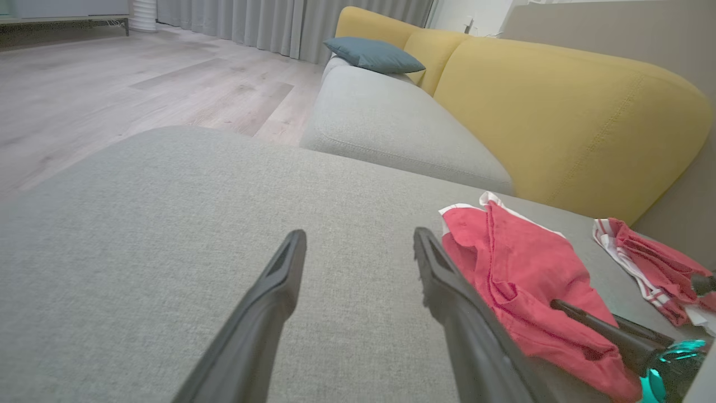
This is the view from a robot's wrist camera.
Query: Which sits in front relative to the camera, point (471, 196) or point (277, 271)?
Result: Looks like point (277, 271).
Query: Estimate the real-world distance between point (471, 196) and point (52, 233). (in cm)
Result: Somewhere around 48.9 centimeters.
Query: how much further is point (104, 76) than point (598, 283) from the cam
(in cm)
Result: About 107.3 centimeters further away.
